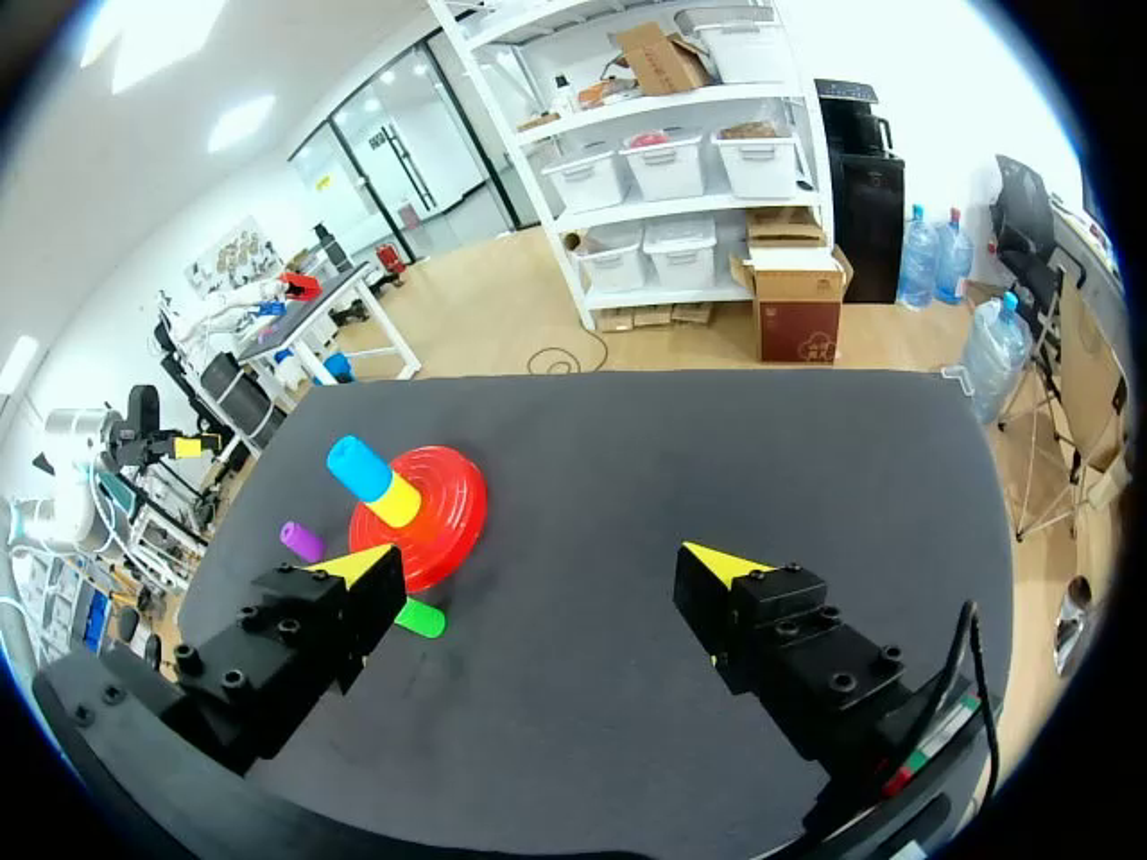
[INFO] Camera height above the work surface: 0.283 meters
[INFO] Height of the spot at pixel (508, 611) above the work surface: 0.000 meters
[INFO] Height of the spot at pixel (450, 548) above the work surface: 0.019 meters
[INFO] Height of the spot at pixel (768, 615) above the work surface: 0.197 meters
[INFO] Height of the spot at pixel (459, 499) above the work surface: 0.023 meters
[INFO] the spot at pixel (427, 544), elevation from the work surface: 0.024 meters
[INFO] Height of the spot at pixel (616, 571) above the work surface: 0.000 meters
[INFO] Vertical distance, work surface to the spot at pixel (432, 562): 0.021 meters
